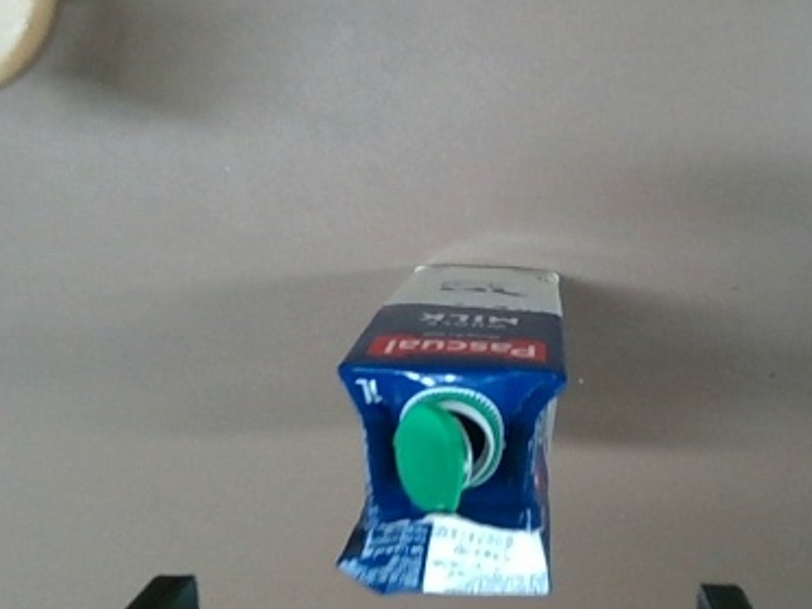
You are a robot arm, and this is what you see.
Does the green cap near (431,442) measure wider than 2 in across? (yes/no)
No.
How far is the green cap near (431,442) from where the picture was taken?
24.7 cm.
